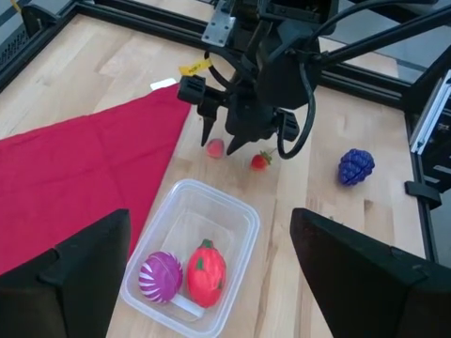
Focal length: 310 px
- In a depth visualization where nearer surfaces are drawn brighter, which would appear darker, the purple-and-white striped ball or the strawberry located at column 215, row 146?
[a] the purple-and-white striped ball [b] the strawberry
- [b]
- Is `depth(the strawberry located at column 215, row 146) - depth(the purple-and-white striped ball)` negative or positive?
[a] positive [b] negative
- [a]
